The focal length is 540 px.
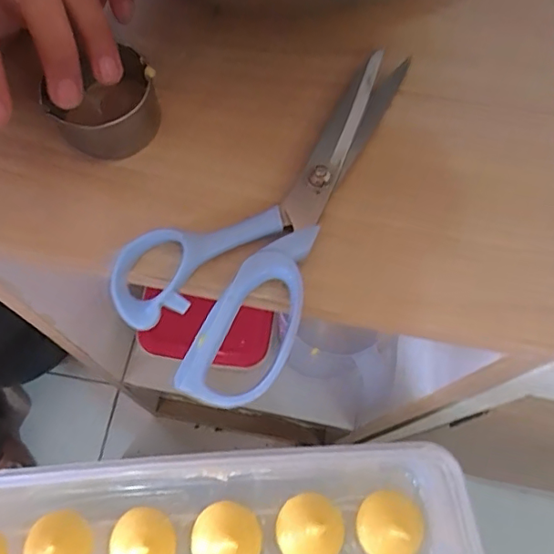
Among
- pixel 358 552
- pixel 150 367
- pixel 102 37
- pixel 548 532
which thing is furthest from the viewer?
pixel 548 532

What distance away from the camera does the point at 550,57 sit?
30.0 centimetres

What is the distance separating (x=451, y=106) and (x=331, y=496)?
0.257m

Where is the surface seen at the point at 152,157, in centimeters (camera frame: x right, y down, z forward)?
(-6.2, -6.0, 26.4)

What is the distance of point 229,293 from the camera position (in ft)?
0.746

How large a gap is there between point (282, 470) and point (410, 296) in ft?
0.617

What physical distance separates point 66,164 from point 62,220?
29 mm

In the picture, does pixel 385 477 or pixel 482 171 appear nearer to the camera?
pixel 482 171

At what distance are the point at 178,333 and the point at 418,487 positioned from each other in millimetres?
256

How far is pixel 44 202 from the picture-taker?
255mm

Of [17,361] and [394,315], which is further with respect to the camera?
[17,361]

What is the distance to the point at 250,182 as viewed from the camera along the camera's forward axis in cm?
26.1

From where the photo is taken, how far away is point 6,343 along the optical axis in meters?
0.714

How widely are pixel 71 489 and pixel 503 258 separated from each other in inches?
12.04

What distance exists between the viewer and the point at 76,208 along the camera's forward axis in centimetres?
25.4

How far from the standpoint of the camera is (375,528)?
0.354 metres

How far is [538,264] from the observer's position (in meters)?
0.248

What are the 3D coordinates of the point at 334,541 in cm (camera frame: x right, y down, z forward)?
(3.5, 16.3, 34.7)

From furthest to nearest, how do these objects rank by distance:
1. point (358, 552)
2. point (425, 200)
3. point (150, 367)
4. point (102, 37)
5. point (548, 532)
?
point (548, 532), point (150, 367), point (358, 552), point (425, 200), point (102, 37)

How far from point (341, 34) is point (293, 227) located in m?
0.118

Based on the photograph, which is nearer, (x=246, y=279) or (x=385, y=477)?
(x=246, y=279)

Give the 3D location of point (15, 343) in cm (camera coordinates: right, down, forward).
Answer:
(-35.7, 8.9, 73.1)

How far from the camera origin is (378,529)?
35.3 cm
